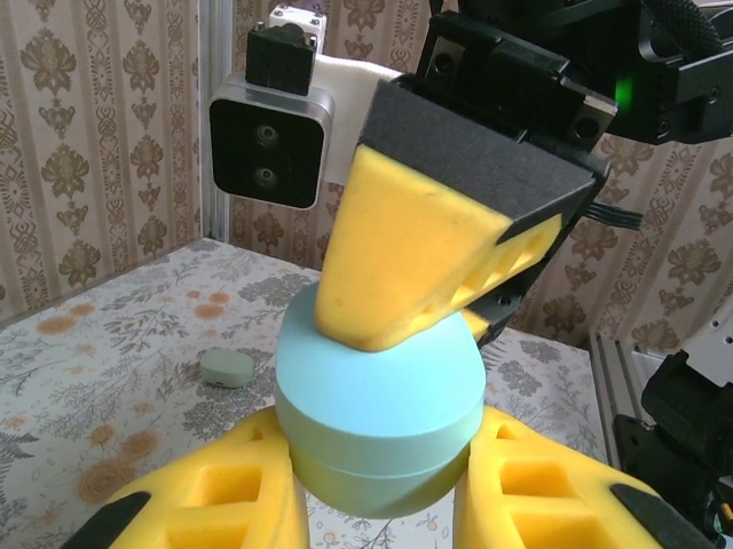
Input: Distance of the spot at pixel [310, 128] from the lens?
Output: 15.4 cm
Input: how far away is the spot at pixel [258, 69] from the camera in this shot
Output: 15.2 cm
Input: The spot at pixel [648, 374] — depth?
Output: 64.3 cm
Input: The spot at pixel [95, 302] — depth?
Output: 60.9 cm
Input: Need depth of the spot at pixel [569, 264] from the camera.
Output: 70.6 cm
Input: How far is the spot at pixel [648, 374] away from the spot at pixel [126, 140]?
Output: 85.1 cm
